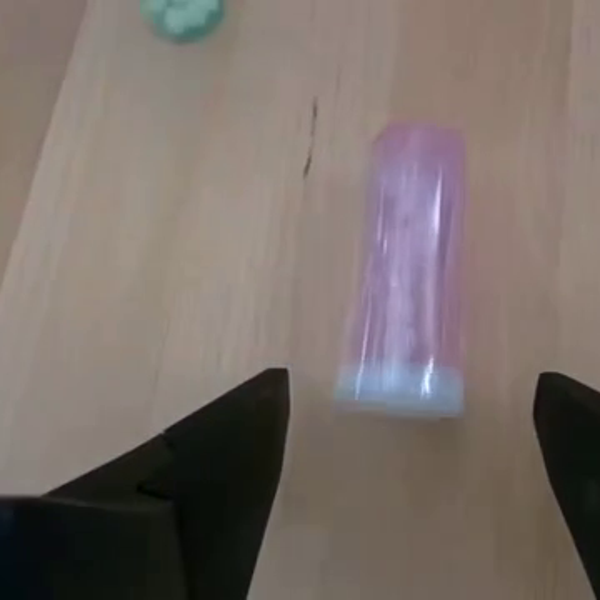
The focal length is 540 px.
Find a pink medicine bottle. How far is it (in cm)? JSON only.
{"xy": [405, 269], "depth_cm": 13.0}
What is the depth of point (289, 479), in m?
0.12
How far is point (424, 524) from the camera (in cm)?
11.6
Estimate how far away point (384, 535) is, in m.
0.12
